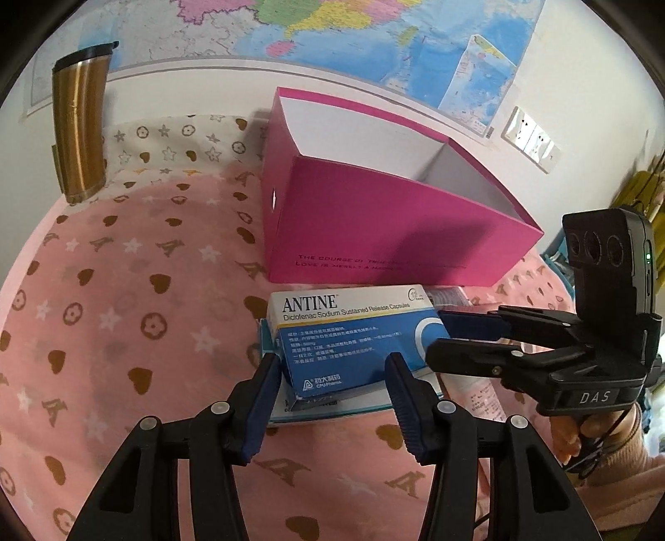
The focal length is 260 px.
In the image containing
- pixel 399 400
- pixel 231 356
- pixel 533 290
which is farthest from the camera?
pixel 533 290

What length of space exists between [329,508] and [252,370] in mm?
96

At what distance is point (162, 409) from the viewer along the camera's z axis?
0.111m

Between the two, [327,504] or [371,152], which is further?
[371,152]

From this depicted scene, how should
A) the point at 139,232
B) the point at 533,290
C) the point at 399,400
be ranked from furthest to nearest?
1. the point at 533,290
2. the point at 139,232
3. the point at 399,400

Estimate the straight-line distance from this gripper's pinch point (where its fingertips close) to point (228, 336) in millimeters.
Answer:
73

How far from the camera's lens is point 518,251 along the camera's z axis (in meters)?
0.240

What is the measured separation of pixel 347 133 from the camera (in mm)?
322

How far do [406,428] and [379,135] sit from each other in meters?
0.383

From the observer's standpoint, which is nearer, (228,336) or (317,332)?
(317,332)

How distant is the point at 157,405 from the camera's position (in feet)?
0.364

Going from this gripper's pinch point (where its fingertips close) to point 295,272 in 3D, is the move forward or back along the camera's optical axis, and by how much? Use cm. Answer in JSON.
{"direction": "forward", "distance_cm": 6.3}

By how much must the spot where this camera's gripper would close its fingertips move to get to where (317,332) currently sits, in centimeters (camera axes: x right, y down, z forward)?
(-0.8, -1.4, -0.3)

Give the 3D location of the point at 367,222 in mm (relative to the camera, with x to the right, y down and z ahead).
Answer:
(22, -46, 164)

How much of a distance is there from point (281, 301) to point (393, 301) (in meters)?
0.068

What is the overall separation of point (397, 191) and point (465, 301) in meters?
0.158

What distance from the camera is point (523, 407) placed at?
183 millimetres

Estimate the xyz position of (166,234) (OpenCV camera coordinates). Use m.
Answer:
(-0.151, -0.052, 0.192)

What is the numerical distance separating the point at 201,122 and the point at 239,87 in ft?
0.245

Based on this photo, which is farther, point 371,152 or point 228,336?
point 371,152

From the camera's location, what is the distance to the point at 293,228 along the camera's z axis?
15.7 cm

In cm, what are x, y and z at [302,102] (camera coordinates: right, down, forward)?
(-4.1, -24.9, 26.9)

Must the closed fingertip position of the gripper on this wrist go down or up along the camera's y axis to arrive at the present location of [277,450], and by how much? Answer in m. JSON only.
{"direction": "down", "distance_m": 0.053}

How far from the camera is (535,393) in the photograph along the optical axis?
8.5 cm

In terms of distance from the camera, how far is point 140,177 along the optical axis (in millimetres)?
235

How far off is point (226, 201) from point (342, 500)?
0.910 feet

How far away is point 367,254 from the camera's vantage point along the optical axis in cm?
19.2
